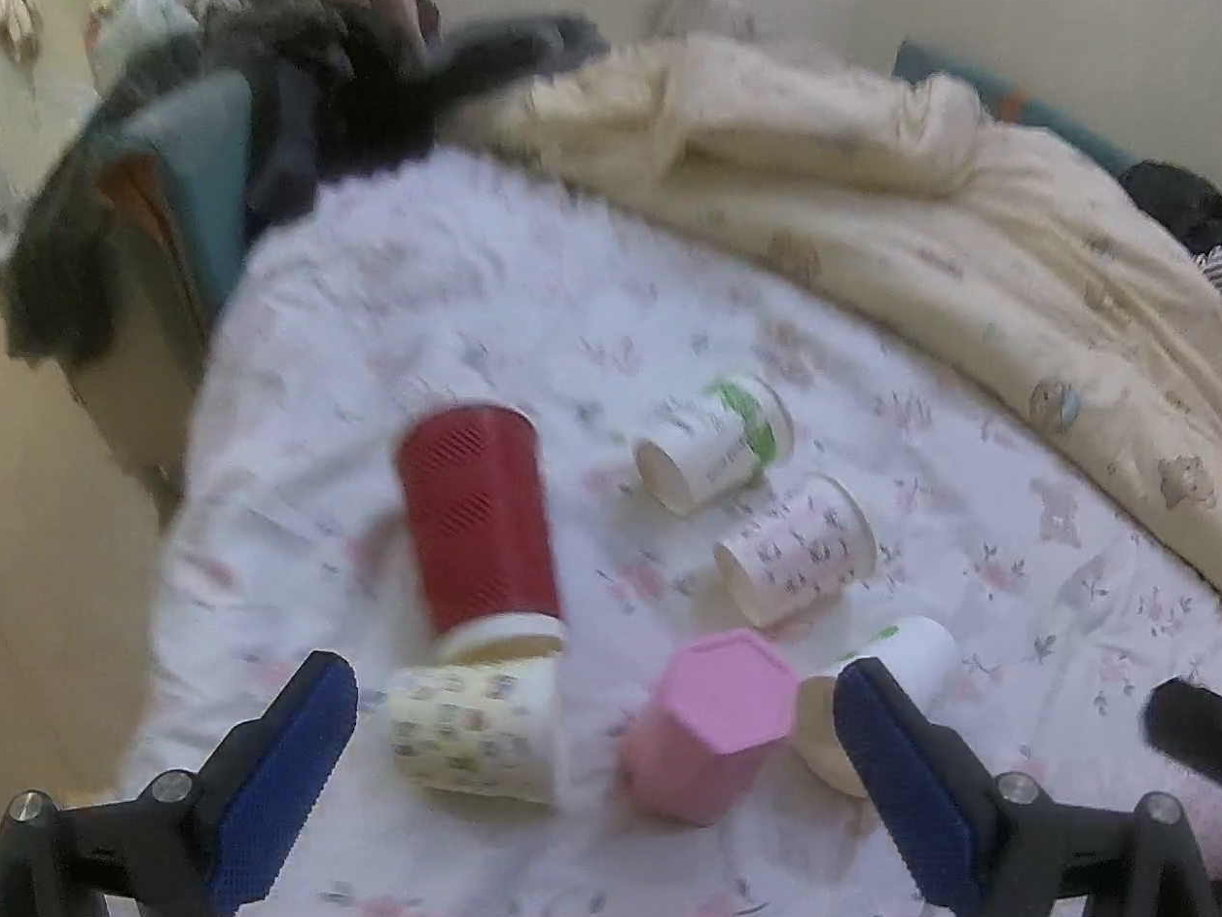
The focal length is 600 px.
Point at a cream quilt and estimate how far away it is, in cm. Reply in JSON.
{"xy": [976, 235], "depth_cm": 53.7}
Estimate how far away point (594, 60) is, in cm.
81.7
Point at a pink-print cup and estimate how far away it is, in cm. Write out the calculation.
Pixel: (797, 551)
Edge pixels: (770, 503), (819, 600)
Apparent size = sqrt((819 - 770)^2 + (600 - 503)^2) = 109 px
Physical size ≈ 5.7 cm
Distance = focal length * physical size / apparent size = 600 * 5.7 / 109 = 31.4 cm
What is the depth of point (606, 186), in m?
0.619
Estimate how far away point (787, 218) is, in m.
0.514
